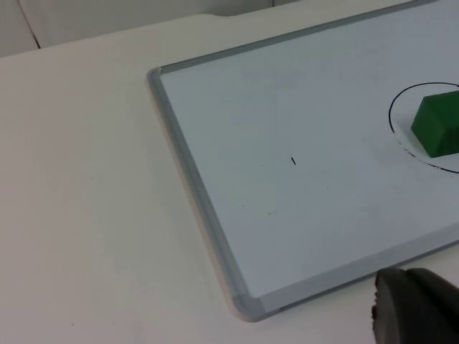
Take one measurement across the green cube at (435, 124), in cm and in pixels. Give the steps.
Actual size ≈ 6.9 cm
Opposite edges: (435, 94), (435, 157)
Apparent size = 157 - 94 = 63 px
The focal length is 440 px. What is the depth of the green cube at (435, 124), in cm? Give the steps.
Distance from the camera = focal length · actual size / apparent size = 440 · 6.9 / 63 = 48.2 cm
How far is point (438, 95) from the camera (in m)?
0.494
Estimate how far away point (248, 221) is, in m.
0.463
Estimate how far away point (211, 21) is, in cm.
71.9
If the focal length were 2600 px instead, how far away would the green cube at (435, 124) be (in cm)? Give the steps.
Distance from the camera = focal length · actual size / apparent size = 2600 · 6.9 / 63 = 284.8 cm
